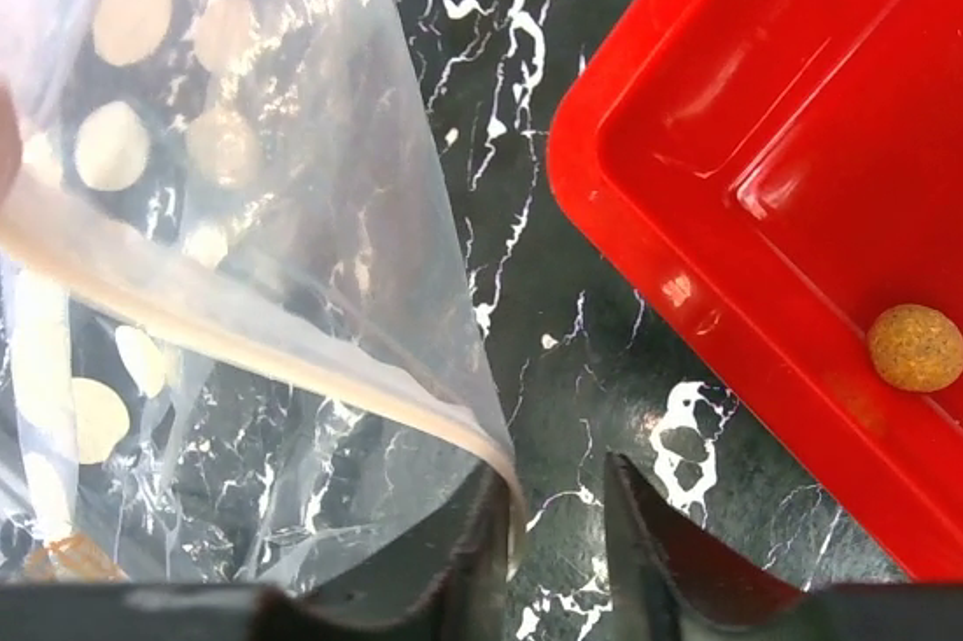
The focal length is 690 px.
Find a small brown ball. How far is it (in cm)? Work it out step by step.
Position in the image: (916, 347)
Opposite edges: (916, 305), (916, 391)
Apparent span = 391 - 305 = 86 px
Actual span ≈ 2.2 cm
Distance from the camera = focal length · actual span / apparent span = 690 · 2.2 / 86 = 17.7 cm
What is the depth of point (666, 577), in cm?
8.1
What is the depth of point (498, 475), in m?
0.127
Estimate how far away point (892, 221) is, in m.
0.191
